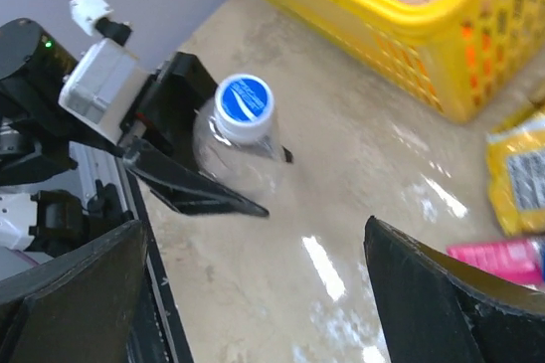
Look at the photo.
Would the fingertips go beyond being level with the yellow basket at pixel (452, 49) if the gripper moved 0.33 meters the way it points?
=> yes
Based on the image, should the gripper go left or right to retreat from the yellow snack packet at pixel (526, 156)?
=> left
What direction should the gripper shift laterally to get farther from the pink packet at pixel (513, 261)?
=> left
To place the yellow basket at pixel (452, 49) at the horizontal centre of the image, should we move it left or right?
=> left
